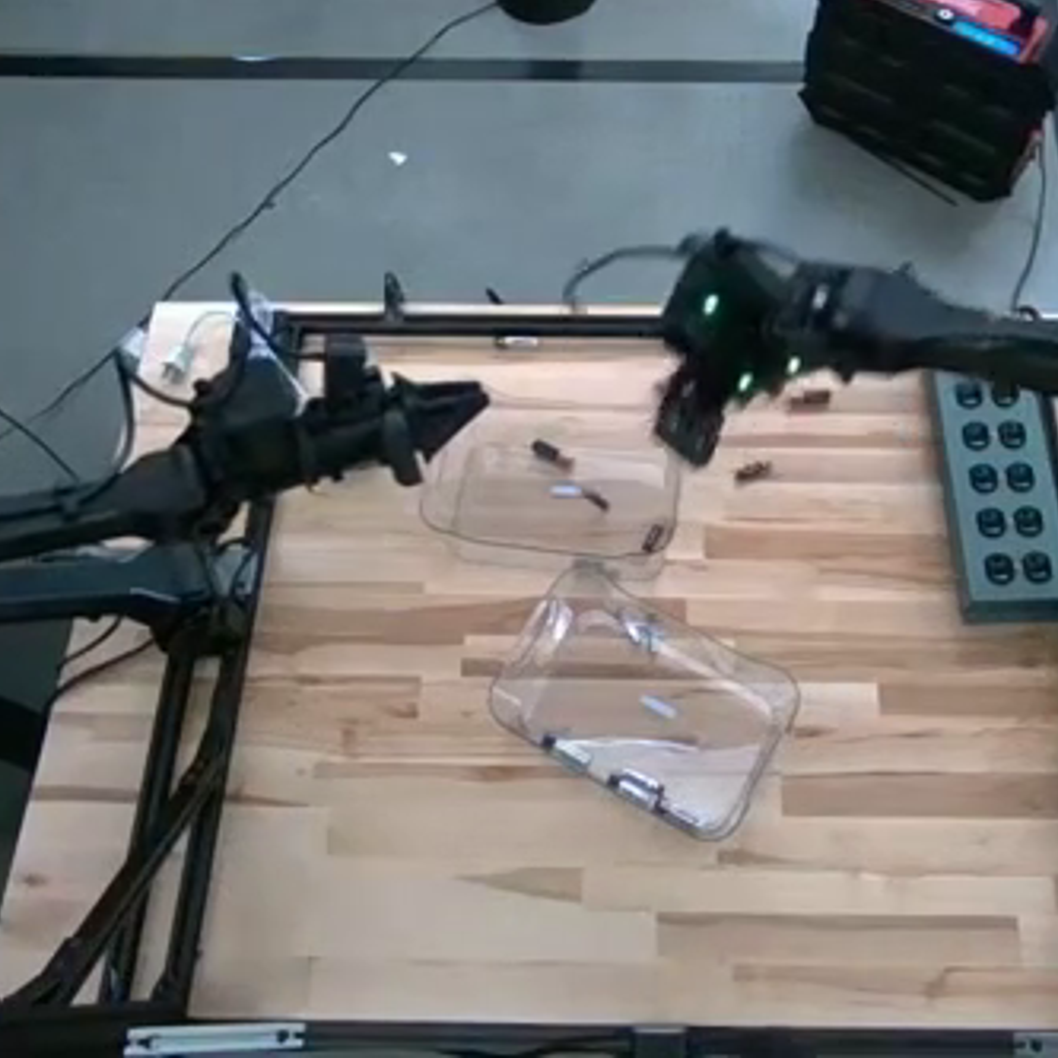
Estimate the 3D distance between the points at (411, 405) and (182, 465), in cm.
18.8
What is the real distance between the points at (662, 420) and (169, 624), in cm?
48.9
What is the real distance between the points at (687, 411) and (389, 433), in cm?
24.3
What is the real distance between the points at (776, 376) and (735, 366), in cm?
3.8
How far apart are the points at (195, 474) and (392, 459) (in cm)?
16.4
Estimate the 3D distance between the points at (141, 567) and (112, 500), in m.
0.138
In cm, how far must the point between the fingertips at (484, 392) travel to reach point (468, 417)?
3.6
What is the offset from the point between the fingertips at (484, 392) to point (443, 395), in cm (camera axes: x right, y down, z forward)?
-3.8, 0.2, 0.8
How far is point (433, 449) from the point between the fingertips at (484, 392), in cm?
7.4
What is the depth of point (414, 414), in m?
0.824
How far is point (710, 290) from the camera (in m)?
0.757
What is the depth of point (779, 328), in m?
0.749
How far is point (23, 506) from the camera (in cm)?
74.7
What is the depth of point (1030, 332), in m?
0.702
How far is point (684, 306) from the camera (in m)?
0.840
